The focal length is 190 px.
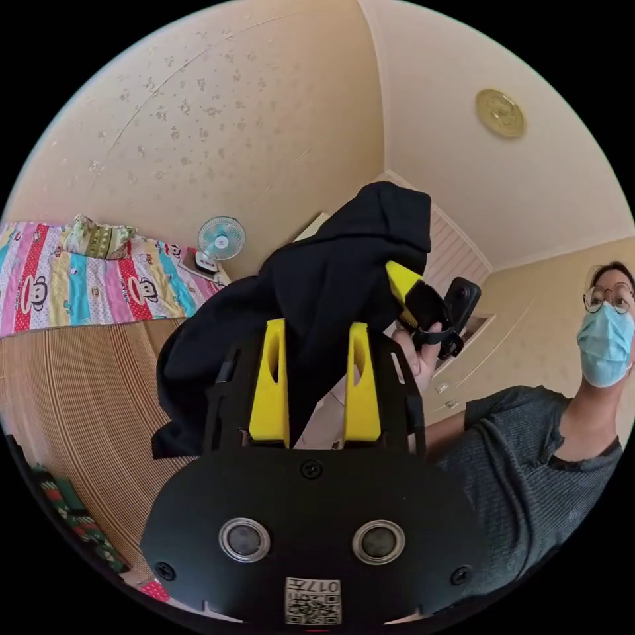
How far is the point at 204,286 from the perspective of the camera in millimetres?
1207

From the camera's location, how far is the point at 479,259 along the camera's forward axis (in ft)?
6.68

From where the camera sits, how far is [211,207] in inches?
46.59

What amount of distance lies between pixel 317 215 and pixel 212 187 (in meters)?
1.52

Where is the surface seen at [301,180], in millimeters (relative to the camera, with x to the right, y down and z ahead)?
(-194, -1474, 1568)

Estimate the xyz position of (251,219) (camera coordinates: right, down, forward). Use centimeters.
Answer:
(-68.2, -102.8, 159.7)

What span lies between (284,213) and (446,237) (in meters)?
2.24

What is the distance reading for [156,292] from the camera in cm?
80.3

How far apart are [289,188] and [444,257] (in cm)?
220.6

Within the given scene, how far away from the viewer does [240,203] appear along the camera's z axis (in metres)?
1.35

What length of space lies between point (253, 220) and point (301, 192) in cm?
62.6

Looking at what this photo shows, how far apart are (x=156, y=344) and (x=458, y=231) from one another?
3.42 m

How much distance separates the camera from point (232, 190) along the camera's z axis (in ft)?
3.88

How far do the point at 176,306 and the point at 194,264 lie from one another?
1.821 ft

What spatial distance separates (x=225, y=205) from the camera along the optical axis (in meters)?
1.26

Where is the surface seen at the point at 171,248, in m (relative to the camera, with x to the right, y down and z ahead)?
(-1.161, -0.594, 1.110)

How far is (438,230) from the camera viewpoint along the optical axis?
2156 mm

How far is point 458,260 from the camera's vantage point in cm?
214.2
